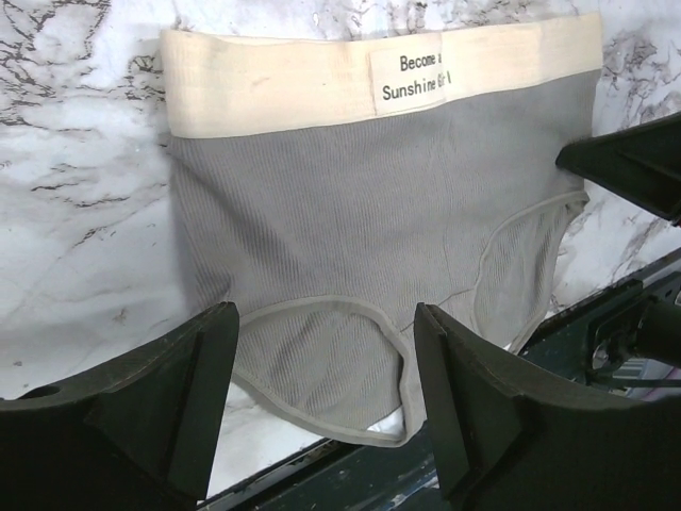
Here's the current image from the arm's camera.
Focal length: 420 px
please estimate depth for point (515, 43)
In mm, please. 241 millimeters or so.
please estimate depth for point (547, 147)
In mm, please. Close to 290 millimeters.
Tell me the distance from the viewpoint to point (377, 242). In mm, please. Point (377, 242) sits about 232 millimeters away.
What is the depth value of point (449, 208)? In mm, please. That's 256 millimeters.
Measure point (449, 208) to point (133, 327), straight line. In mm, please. Straight line: 184 millimeters.
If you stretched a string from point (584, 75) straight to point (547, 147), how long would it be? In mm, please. roughly 56 millimeters
